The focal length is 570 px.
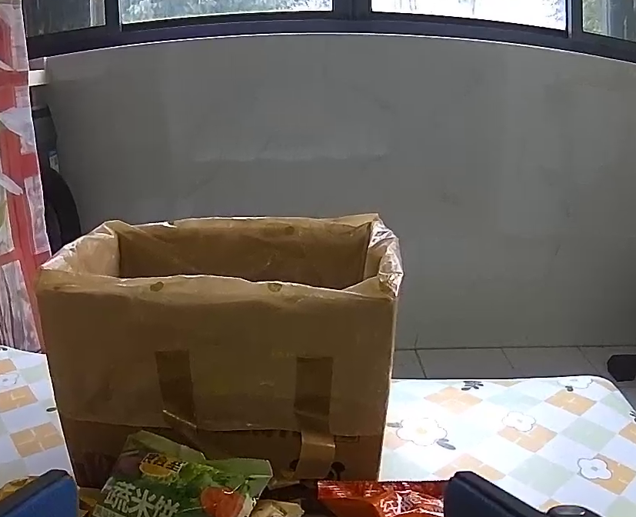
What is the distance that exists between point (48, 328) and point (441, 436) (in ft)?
1.385

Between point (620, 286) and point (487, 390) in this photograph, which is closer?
point (487, 390)

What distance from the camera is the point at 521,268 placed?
5.850 feet

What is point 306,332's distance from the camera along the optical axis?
1.409 ft

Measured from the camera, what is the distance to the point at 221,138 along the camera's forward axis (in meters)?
1.637

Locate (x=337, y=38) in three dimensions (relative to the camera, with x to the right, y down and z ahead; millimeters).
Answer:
(64, -627, 1560)

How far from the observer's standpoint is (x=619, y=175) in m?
1.683

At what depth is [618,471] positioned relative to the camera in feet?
1.738

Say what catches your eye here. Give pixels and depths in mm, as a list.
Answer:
- checked tablecloth (517, 435): 604 mm
- thin plastic liner (382, 270): 455 mm
- lined cardboard box (221, 358): 440 mm

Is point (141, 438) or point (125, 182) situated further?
point (125, 182)

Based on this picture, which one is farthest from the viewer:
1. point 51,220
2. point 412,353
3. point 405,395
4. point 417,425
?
point 412,353

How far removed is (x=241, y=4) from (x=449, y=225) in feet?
3.048

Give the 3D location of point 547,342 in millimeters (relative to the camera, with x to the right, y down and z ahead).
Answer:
(796, 267, 1868)

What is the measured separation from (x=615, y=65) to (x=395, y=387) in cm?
143.3

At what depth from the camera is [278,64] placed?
1578mm

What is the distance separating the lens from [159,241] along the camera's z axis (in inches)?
24.56

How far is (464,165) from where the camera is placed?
167.9 cm

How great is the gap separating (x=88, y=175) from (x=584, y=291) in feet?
5.369
